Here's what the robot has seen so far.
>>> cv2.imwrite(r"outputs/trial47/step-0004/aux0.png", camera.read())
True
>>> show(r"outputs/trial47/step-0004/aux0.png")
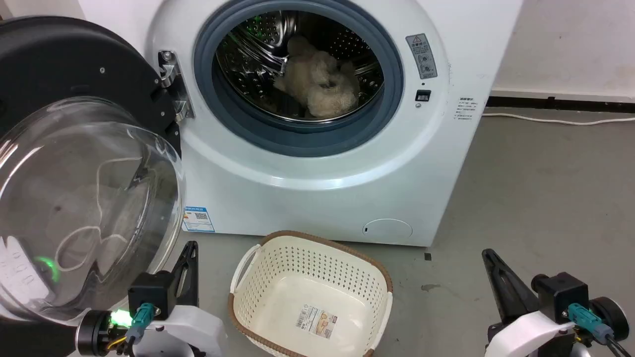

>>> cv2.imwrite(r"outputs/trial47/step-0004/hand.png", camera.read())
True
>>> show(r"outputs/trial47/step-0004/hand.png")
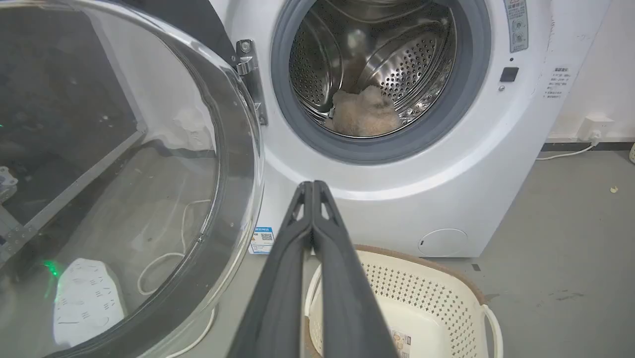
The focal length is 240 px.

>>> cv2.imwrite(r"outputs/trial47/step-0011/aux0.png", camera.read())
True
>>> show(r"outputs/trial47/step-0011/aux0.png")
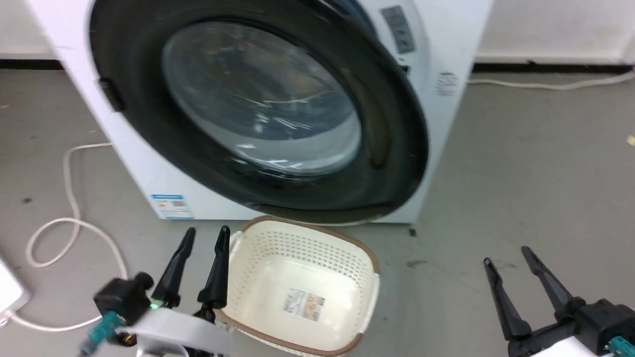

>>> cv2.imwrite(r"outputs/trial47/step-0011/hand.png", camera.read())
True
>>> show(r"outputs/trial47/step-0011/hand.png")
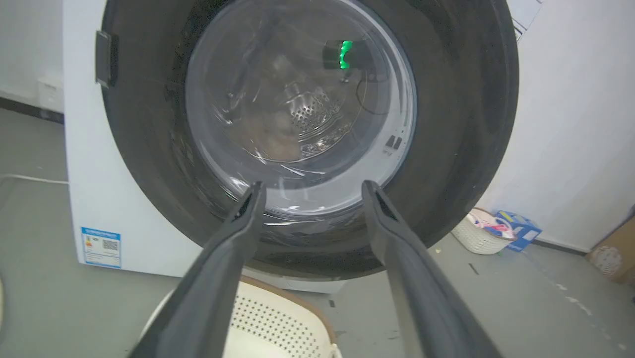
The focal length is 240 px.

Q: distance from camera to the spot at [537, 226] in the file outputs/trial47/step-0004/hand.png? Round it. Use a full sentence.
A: From where the picture was taken, the spot at [537, 226] in the file outputs/trial47/step-0004/hand.png is about 72 cm away.
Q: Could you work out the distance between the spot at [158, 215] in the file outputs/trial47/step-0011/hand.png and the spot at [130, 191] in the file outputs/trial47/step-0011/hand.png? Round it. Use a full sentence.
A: The straight-line distance between the spot at [158, 215] in the file outputs/trial47/step-0011/hand.png and the spot at [130, 191] in the file outputs/trial47/step-0011/hand.png is 7 cm.
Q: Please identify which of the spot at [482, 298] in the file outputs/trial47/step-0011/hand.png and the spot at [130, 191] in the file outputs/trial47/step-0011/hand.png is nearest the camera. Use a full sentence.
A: Depth-wise, of the spot at [482, 298] in the file outputs/trial47/step-0011/hand.png and the spot at [130, 191] in the file outputs/trial47/step-0011/hand.png, the nearer is the spot at [130, 191] in the file outputs/trial47/step-0011/hand.png.
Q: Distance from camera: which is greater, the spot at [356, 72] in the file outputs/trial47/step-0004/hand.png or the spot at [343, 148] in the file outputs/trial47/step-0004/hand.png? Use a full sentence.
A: Of the spot at [356, 72] in the file outputs/trial47/step-0004/hand.png and the spot at [343, 148] in the file outputs/trial47/step-0004/hand.png, the more distant from the viewpoint is the spot at [356, 72] in the file outputs/trial47/step-0004/hand.png.
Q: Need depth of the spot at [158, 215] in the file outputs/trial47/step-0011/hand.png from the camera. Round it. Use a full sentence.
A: The distance from the camera to the spot at [158, 215] in the file outputs/trial47/step-0011/hand.png is 45 cm.
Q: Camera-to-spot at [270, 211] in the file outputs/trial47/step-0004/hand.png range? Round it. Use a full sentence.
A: The spot at [270, 211] in the file outputs/trial47/step-0004/hand.png appears at a camera distance of 55 cm.
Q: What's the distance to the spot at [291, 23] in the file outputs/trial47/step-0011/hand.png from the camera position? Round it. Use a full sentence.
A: The spot at [291, 23] in the file outputs/trial47/step-0011/hand.png has a depth from the camera of 34 cm.
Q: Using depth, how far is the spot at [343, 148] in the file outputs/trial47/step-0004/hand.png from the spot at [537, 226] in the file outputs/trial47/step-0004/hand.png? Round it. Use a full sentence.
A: From the spot at [343, 148] in the file outputs/trial47/step-0004/hand.png to the spot at [537, 226] in the file outputs/trial47/step-0004/hand.png it is 70 cm.
